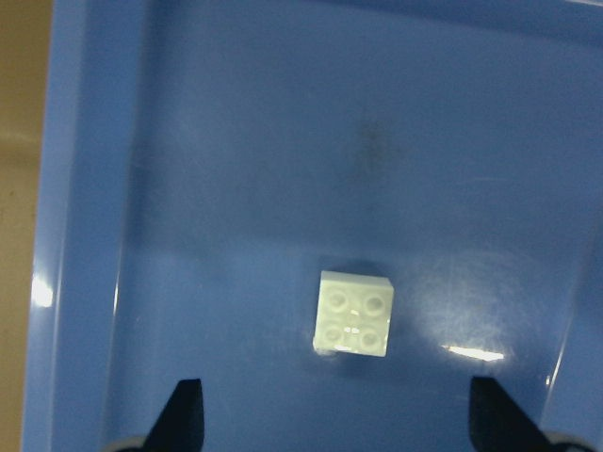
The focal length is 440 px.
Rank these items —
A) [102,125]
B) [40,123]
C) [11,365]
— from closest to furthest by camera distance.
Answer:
[102,125] → [40,123] → [11,365]

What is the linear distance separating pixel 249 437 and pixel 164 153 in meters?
0.15

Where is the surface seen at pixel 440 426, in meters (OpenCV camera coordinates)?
(0.071, 0.104, 0.228)

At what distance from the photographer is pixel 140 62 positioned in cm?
20.8

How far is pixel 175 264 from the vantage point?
22.3cm

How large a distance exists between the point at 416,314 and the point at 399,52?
4.98 inches

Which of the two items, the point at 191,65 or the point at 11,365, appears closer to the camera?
the point at 191,65

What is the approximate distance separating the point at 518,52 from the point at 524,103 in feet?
0.08

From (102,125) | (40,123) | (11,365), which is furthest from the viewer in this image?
(11,365)

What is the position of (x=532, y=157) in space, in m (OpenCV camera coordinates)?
(0.108, -0.033, 0.206)

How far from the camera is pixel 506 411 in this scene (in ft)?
0.40

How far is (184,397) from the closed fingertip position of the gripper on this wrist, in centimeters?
5.7

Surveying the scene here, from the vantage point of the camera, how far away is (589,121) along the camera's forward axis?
20.2 centimetres

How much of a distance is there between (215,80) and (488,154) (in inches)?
5.29

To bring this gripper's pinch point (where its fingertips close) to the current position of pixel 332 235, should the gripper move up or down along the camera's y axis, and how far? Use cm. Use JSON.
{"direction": "up", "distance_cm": 5.3}

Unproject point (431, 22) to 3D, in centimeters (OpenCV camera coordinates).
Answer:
(5.8, -9.4, 20.0)

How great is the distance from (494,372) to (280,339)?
0.11m

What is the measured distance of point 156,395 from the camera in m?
0.23

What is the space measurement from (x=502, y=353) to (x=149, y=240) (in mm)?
187

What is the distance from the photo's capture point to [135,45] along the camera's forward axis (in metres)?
0.20

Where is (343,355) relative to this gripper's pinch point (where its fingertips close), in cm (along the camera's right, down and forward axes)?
(0.8, 0.8, 6.5)

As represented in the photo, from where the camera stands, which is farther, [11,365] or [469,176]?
[11,365]

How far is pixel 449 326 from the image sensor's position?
21.9 cm

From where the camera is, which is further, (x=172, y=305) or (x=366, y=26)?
(x=172, y=305)

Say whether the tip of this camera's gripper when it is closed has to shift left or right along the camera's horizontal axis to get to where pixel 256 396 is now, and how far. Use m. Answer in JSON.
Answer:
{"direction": "left", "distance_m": 0.037}

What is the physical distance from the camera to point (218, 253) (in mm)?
221

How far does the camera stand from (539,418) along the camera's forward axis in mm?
218
